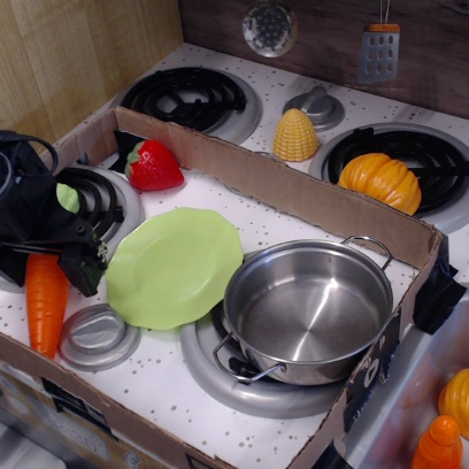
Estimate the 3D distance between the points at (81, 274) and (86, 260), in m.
0.009
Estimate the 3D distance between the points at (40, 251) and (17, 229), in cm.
3.4
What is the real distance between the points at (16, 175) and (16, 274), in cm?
10.0
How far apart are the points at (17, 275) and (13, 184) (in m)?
0.099
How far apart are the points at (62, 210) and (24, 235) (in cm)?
2.6
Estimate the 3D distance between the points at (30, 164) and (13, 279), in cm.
9.9
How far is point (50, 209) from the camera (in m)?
0.422
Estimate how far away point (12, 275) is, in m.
0.468
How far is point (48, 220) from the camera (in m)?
0.418
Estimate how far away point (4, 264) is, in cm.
45.9
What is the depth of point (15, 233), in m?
0.408
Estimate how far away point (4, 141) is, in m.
0.397
